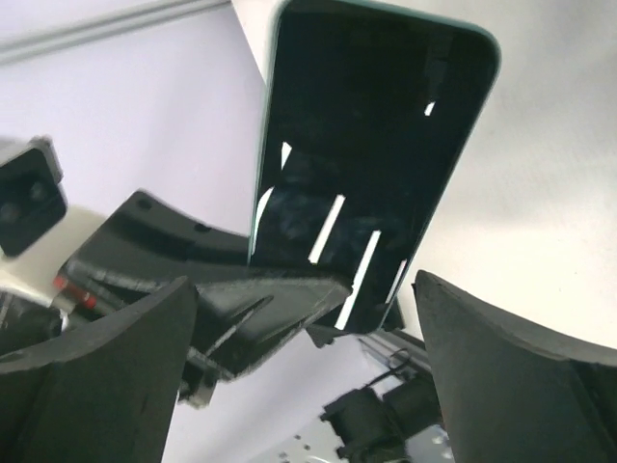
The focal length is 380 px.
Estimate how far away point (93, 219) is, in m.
0.21
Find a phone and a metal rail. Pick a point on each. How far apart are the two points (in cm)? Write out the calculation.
Phone: pixel (380, 87), depth ≈ 12.2 cm
Metal rail: pixel (22, 48), depth ≈ 68.1 cm
Difference in the image plane ≈ 62.0 cm
Depth difference = 68.1 - 12.2 = 55.9 cm
Distance = √(difference in the image plane² + depth difference²) = √(62.0² + 55.9²) = 83.5 cm
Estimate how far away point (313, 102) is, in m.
0.13
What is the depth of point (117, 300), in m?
0.17
